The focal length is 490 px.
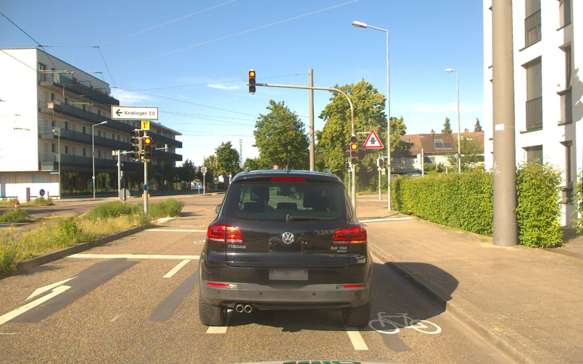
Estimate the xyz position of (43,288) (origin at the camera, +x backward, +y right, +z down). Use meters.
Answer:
(-7.03, -3.62, 1.49)

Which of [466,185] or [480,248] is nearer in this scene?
[480,248]

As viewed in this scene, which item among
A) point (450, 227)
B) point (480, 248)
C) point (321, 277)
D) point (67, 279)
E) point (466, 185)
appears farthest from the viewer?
point (450, 227)

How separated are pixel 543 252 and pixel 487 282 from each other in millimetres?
3365

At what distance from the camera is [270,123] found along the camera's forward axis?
224ft

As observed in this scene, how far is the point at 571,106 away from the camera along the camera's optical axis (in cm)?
1489

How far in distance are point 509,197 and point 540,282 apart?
13.4 ft

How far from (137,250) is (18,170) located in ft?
172

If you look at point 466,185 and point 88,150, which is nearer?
point 466,185

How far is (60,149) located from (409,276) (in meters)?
61.0

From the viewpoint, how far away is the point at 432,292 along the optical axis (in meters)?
6.87

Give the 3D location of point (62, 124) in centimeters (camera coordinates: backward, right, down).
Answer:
(-6097, -2909, -647)

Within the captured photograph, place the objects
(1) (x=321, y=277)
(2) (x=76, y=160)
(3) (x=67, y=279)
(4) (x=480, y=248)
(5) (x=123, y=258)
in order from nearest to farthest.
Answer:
(1) (x=321, y=277) < (3) (x=67, y=279) < (5) (x=123, y=258) < (4) (x=480, y=248) < (2) (x=76, y=160)

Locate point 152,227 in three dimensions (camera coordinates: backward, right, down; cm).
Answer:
(-1651, -485, 154)

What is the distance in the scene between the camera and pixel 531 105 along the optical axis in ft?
57.4

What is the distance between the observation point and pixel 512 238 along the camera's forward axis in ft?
35.1

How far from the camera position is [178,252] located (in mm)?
10759

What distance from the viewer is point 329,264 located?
4.67 m

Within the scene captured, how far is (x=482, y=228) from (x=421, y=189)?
218 inches

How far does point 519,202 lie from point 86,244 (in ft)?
32.1

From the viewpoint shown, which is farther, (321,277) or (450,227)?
(450,227)

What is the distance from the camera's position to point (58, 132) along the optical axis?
54610 mm

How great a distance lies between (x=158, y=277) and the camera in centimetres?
797
